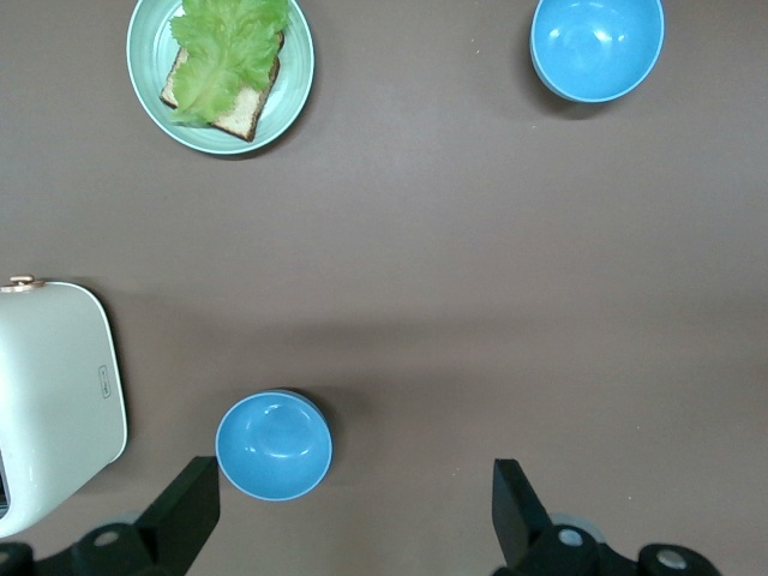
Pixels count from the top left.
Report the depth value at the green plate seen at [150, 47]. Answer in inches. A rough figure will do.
About 20 inches.
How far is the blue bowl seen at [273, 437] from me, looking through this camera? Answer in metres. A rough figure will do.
About 0.59 metres.
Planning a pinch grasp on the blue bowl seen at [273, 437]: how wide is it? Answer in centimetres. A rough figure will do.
About 14 centimetres.
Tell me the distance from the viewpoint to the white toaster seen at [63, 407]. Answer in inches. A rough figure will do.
About 18 inches.
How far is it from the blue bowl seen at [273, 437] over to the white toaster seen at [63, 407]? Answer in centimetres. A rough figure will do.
About 23 centimetres.
